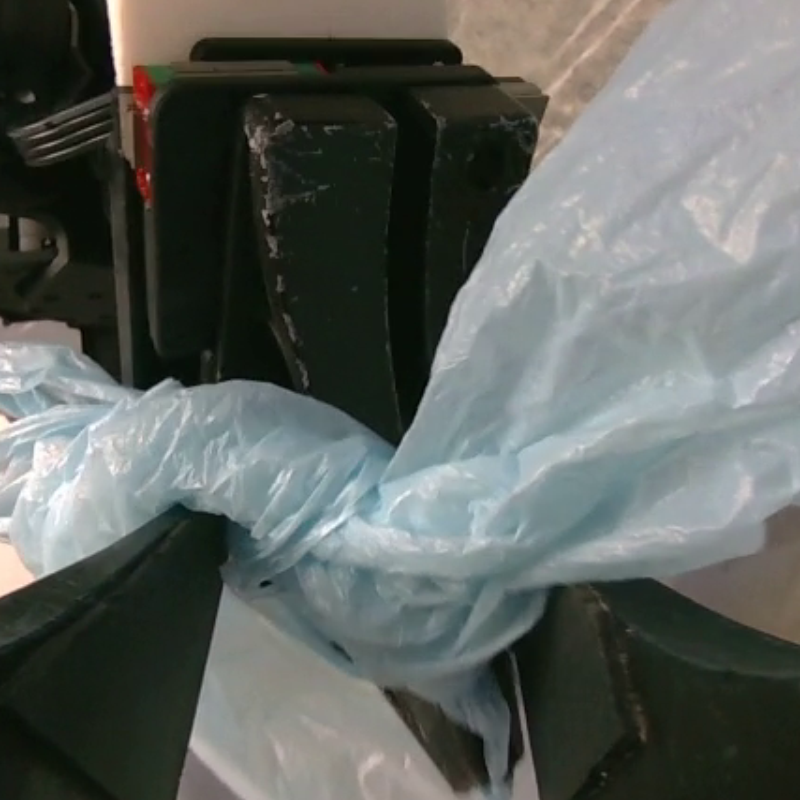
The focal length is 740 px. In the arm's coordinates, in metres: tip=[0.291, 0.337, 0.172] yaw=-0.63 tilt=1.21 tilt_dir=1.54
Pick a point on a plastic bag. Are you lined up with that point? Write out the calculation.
Plastic bag: pixel (692, 311)
Spot straight below the gripper: (360, 503)
Gap right in the image ≈ 0.073 m
Gap up in the image ≈ 0.031 m
Image right, in the arm's axes = (cos(yaw), sin(yaw)) = (cos(-0.63), sin(-0.63)) = (0.808, -0.589)
Image up, in the arm's axes = (-sin(yaw), cos(yaw)) = (0.589, 0.808)
Move = gap right * image right + gap up * image up = 0.073 * (0.808, -0.589) + 0.031 * (0.589, 0.808) = (0.077, -0.018) m
Goal = tip + move = (0.291, 0.337) + (0.077, -0.018) = (0.368, 0.319) m
Distance to move = sqrt(0.077^2 + (-0.018)^2) = 0.079 m
Lined up (within 0.02 m)? 0.079 >= 0.02, so no
